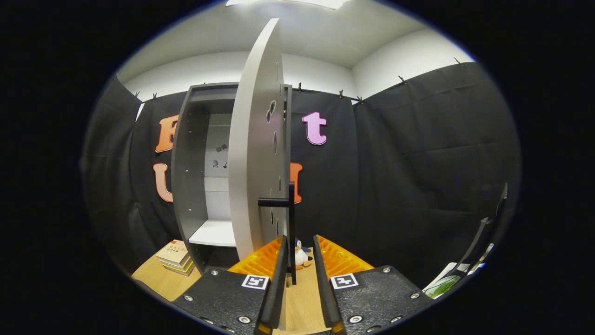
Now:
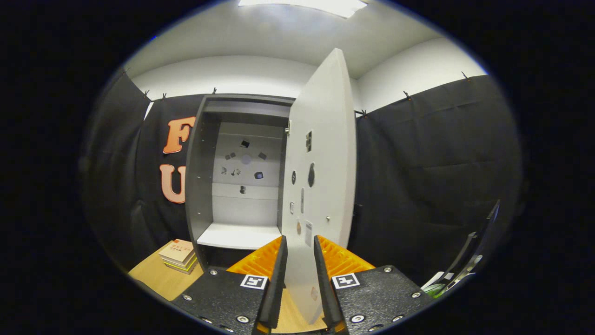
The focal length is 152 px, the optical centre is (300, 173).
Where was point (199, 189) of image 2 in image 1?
[188, 184]
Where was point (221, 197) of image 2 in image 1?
[214, 191]
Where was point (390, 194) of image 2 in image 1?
[393, 181]
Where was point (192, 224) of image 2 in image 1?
[182, 222]
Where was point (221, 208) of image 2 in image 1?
[215, 203]
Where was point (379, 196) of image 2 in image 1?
[381, 184]
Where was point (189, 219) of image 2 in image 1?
[178, 217]
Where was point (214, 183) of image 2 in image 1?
[206, 177]
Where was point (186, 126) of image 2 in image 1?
[176, 123]
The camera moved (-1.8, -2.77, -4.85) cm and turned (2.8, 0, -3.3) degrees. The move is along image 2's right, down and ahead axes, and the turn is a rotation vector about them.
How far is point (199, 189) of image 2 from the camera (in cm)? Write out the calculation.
Match in image 1: (188, 184)
Lens distortion: too large to triangulate
Estimated depth ≈ 50.1 cm
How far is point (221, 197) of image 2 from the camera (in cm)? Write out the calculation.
Match in image 1: (214, 191)
Lens distortion: too large to triangulate
Estimated depth ≈ 70.1 cm
